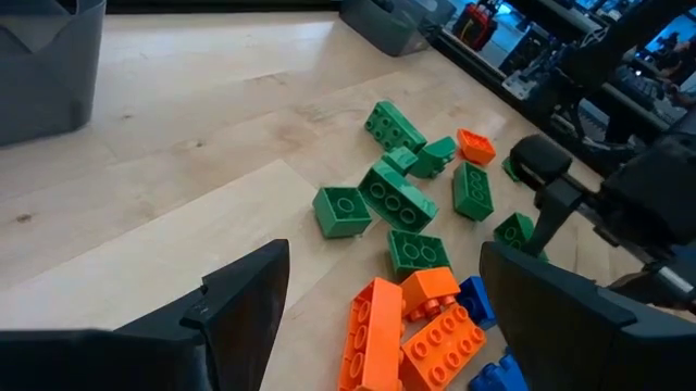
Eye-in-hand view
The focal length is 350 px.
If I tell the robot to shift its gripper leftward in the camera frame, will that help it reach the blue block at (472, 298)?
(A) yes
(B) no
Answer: B
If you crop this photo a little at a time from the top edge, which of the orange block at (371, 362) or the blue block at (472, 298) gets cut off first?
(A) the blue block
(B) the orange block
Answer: A
